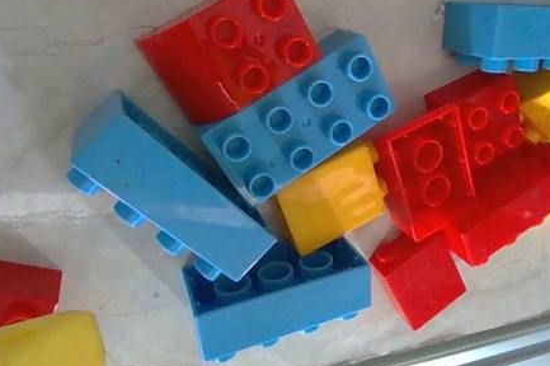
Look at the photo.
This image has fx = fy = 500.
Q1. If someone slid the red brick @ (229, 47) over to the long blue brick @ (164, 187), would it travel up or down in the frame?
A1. down

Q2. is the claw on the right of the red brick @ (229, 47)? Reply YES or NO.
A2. YES

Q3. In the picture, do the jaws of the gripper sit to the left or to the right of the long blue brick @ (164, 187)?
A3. right

